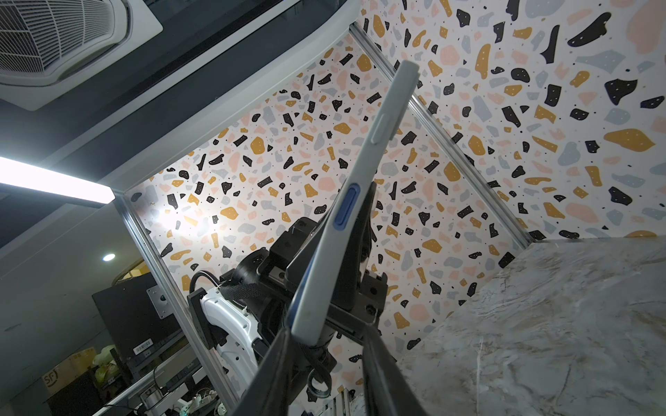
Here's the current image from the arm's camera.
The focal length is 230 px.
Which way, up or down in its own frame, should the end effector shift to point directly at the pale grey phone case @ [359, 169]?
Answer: up
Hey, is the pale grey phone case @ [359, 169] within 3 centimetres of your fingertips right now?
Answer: no
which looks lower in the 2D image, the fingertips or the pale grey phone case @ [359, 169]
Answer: the fingertips
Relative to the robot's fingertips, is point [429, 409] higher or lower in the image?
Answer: lower
